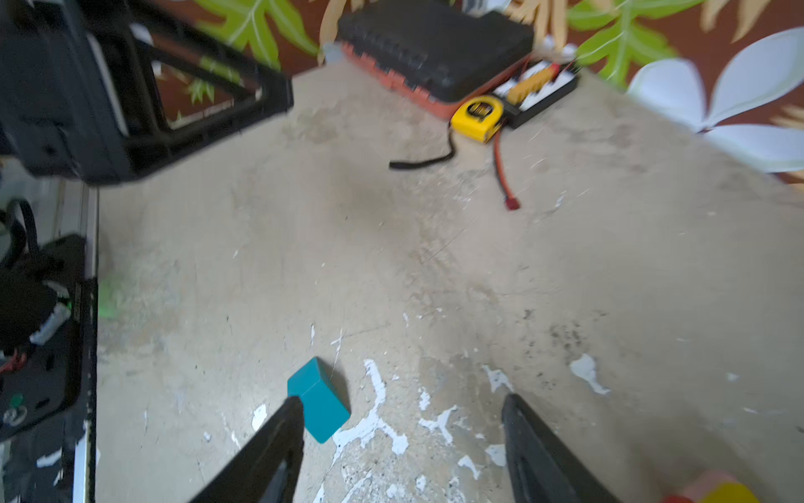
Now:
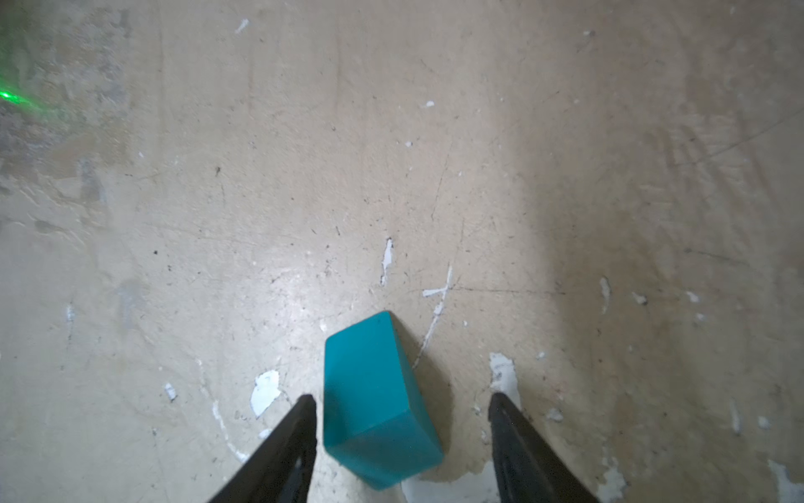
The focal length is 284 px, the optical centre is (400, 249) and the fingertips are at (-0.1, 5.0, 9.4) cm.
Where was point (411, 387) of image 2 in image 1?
[331, 387]
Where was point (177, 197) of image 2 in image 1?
[207, 336]
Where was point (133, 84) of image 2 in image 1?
[181, 291]
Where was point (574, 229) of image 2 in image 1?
[389, 297]
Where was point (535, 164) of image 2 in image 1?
[370, 276]
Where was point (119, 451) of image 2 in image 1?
[177, 481]
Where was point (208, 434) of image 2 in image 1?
[229, 451]
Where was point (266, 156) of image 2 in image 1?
[250, 305]
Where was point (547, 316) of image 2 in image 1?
[385, 335]
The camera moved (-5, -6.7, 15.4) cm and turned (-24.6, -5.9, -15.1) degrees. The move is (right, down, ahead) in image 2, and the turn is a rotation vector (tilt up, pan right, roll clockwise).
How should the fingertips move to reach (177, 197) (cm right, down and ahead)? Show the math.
In image 1: (207, 336)
Lens distortion: small
Corrected for the turn = (207, 336) rotated by (24.6, 5.9, 15.1) degrees = (248, 165)
Parallax in x = 248 − 177 = 71 px
Pixels from centre = 248 − 400 = -152 px
Depth = (focal length × move right − pixels from centre × move ahead) ÷ parallax = (284 × (-5) − (-152) × 15.4) ÷ 71 = (-1420 − (-2340.8)) ÷ 71 = 920.8 ÷ 71 = 13.0 cm
Right of the camera ≈ -10.3 cm
Down from the camera ≈ -2.2 cm
From the fingertips = (right, down, depth) − fingertips = (-10.3, -2.2, 13.0) − (-0.1, 5.0, 9.4) = (-10.2, -7.2, 3.6) cm
Would the fingertips close on that exact spot? no
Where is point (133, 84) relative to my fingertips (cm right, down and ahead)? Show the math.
In image 1: (181, 291)
Lens distortion: small
Corrected for the turn = (181, 291) rotated by (24.6, 5.9, 15.1) degrees = (224, 113)
Parallax in x = 224 − 133 = 91 px
Pixels from centre = 224 − 400 = -176 px
Depth = (focal length × move right − pixels from centre × move ahead) ÷ parallax = (284 × (-5) − (-176) × 15.4) ÷ 91 = (-1420 − (-2710.4)) ÷ 91 = 1290.4 ÷ 91 = 14.2 cm
Right of the camera ≈ -13.5 cm
Down from the camera ≈ -7.8 cm
From the fingertips = (right, down, depth) − fingertips = (-13.5, -7.8, 14.2) − (-0.1, 5.0, 9.4) = (-13.4, -12.8, 4.8) cm
Would the fingertips close on that exact spot? no
